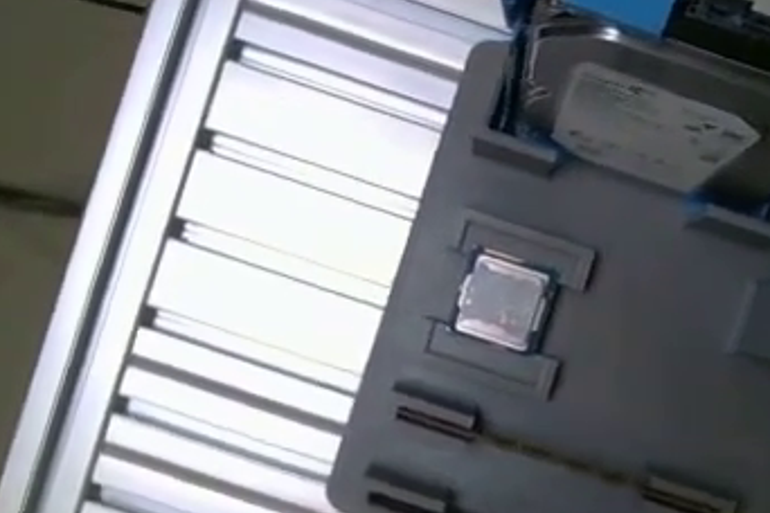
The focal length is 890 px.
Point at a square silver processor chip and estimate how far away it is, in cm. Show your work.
Pixel: (505, 298)
Opposite edges: (463, 288), (546, 316)
Span in pixels = √((546 - 463)² + (316 - 288)²) = 88 px
Real span ≈ 3.5 cm
Distance from the camera = focal length · real span / span in pixels = 890 · 3.5 / 88 = 35.4 cm
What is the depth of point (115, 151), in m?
0.370
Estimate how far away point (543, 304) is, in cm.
36.0
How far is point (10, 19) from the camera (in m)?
1.156
